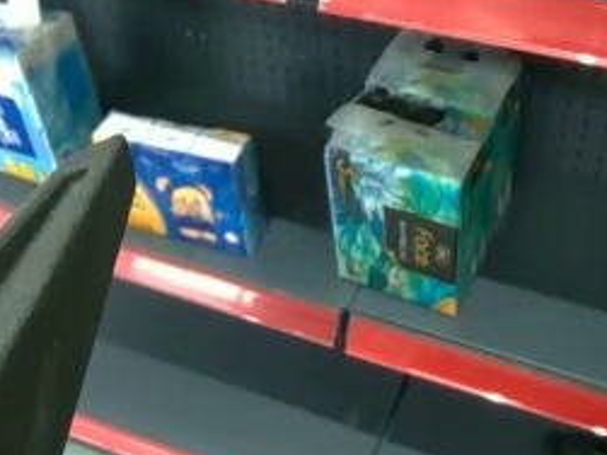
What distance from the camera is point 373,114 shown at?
0.689m

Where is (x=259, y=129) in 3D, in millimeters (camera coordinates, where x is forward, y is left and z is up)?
(1005, 52, 124)

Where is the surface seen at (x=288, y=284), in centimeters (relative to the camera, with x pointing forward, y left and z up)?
(82.2, 1.3, -5.7)

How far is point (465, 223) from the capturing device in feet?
2.326

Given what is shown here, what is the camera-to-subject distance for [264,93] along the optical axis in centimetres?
96.2

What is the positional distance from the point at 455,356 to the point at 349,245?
0.486 ft

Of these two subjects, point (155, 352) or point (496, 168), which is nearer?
point (496, 168)

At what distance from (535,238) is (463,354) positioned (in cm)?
16.9

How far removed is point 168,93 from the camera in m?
1.033

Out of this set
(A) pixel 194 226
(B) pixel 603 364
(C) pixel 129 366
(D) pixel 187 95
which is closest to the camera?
(B) pixel 603 364

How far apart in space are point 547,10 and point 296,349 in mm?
777

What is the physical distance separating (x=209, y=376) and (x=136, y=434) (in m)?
0.125

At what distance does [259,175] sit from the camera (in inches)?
32.46

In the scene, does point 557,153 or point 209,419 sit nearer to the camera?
point 557,153

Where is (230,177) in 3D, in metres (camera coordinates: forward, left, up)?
(0.771, 0.067, 0.048)

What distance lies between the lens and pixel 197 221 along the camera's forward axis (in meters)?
0.834

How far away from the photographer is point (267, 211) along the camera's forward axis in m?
0.867

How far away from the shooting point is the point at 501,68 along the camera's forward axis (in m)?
0.746

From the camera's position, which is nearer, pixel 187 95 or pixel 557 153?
pixel 557 153

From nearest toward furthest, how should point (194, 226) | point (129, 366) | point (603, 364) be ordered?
point (603, 364), point (194, 226), point (129, 366)

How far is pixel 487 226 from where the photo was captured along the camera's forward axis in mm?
781

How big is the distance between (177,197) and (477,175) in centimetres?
30.6

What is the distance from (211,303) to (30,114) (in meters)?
0.271
